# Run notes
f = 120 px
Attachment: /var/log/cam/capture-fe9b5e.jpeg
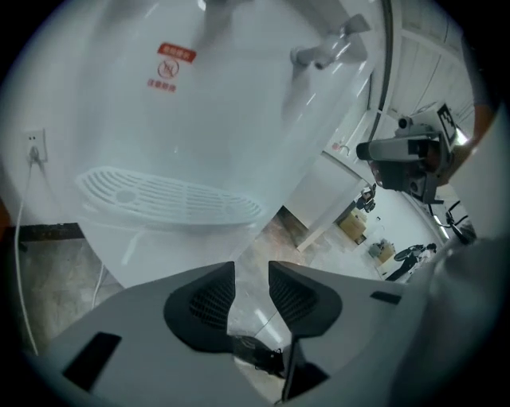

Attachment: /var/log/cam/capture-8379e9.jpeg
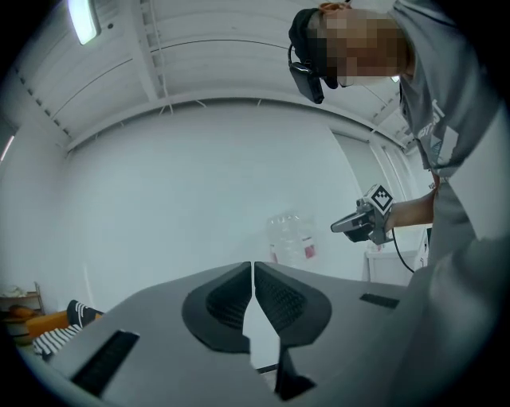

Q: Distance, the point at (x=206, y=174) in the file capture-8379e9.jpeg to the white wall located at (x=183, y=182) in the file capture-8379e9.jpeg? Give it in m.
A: 0.18
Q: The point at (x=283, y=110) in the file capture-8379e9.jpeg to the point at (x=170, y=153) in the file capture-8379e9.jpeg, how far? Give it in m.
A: 1.34
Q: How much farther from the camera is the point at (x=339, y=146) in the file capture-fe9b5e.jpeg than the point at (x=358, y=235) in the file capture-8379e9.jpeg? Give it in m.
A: 0.47
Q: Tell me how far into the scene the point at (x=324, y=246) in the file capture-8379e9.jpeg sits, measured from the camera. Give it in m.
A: 0.82
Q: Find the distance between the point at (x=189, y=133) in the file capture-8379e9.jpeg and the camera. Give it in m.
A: 0.92
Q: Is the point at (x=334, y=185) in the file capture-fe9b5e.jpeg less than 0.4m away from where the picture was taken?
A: Nope.
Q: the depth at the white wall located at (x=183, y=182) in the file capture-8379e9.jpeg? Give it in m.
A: 0.79
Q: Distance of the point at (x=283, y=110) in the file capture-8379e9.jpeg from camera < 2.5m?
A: Yep.
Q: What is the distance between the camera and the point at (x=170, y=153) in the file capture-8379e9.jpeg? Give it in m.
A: 0.84
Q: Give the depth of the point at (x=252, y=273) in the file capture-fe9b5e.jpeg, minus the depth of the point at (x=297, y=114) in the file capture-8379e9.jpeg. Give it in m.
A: -0.66
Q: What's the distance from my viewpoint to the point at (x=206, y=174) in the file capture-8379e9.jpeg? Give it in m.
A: 0.84
